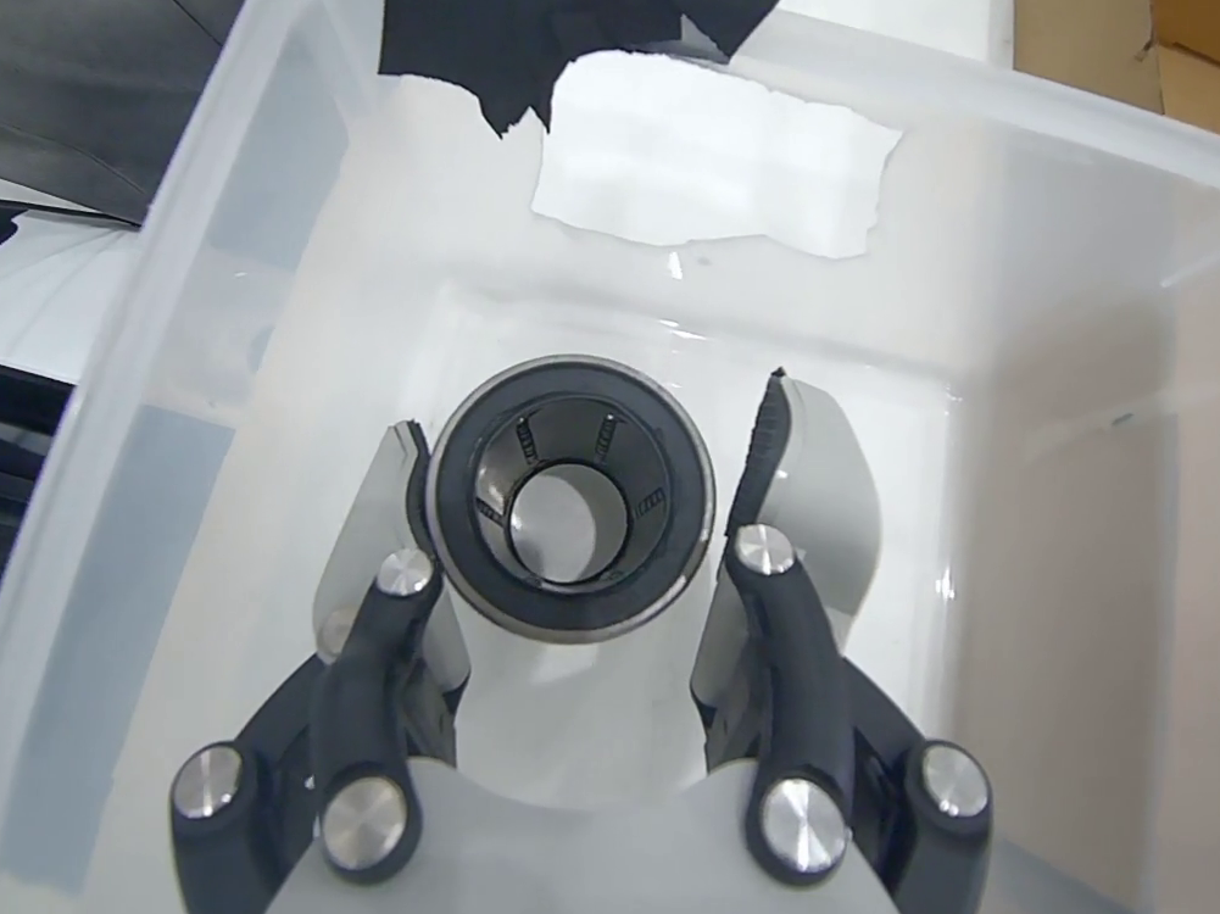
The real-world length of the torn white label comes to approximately 2.8 inches.
